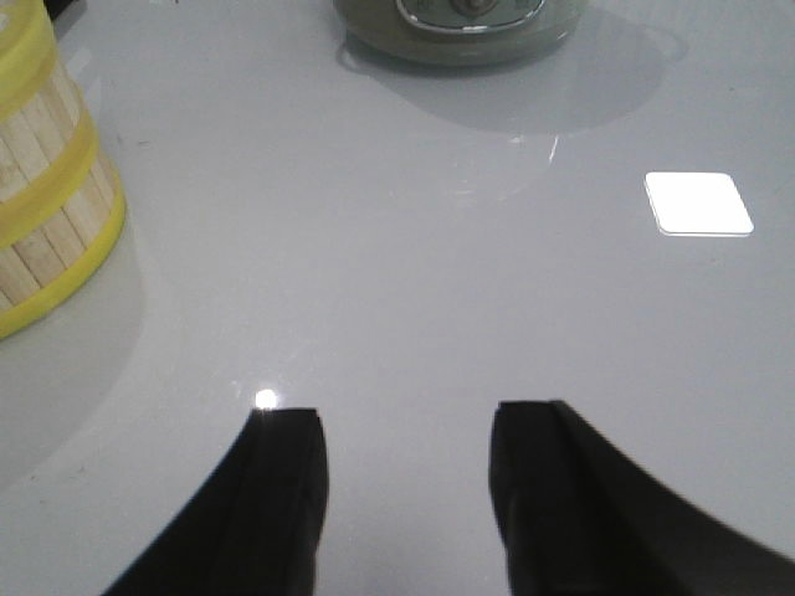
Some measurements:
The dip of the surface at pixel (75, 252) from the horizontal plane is 83 deg.
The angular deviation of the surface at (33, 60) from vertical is 3 deg.
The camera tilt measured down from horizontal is 49 deg.
